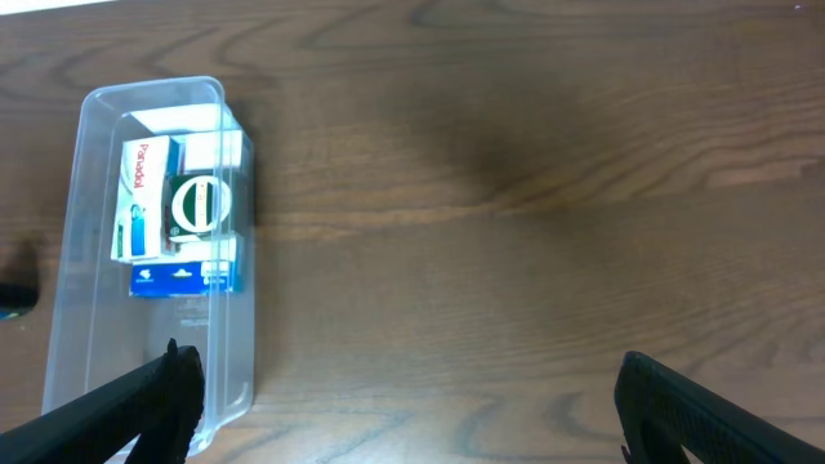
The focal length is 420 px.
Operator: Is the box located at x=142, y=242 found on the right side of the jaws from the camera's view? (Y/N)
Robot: N
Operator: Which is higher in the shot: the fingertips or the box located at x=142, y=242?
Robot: the box located at x=142, y=242
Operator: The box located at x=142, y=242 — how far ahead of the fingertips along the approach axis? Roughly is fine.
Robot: 27 centimeters
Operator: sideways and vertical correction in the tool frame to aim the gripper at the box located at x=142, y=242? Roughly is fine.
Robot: 25 centimeters left; 10 centimeters down
